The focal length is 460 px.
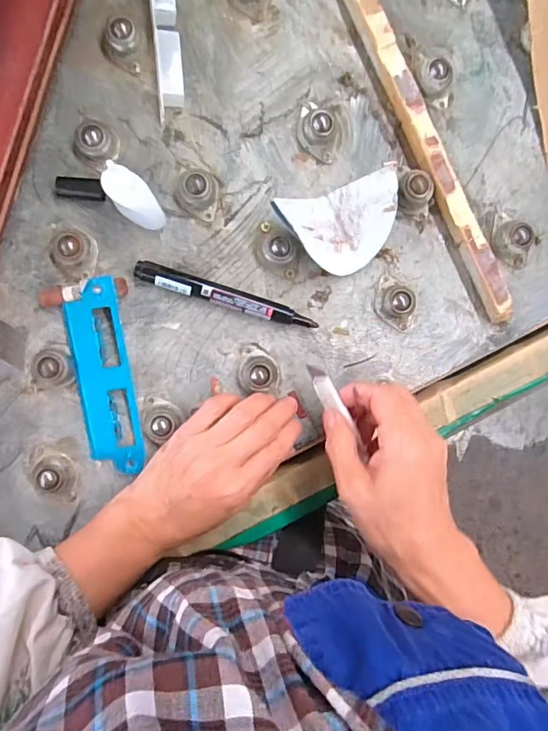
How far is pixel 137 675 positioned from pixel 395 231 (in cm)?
32.5

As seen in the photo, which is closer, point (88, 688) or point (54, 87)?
point (88, 688)

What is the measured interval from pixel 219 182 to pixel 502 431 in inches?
48.65

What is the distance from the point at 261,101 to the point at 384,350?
8.34 inches

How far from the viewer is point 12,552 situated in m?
0.262

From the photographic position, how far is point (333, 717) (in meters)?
0.158

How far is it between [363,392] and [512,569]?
1289mm

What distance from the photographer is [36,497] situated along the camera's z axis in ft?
1.109

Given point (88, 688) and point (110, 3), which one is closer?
point (88, 688)

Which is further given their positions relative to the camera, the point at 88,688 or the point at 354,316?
the point at 354,316

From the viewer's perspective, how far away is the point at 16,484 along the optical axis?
13.37 inches

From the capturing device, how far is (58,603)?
0.263m

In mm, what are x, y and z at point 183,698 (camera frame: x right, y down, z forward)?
(-30, 109, 151)

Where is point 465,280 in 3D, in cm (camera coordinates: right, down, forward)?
(15.3, -6.8, 37.1)

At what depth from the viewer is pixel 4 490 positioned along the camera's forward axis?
0.340 metres

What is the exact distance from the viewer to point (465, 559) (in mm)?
282

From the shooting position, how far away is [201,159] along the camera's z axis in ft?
1.129

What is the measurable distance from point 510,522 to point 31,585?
135.0 centimetres

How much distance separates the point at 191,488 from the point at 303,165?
0.250 meters

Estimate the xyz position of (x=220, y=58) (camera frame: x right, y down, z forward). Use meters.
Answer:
(-0.040, -0.229, 0.345)

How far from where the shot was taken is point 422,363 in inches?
14.48
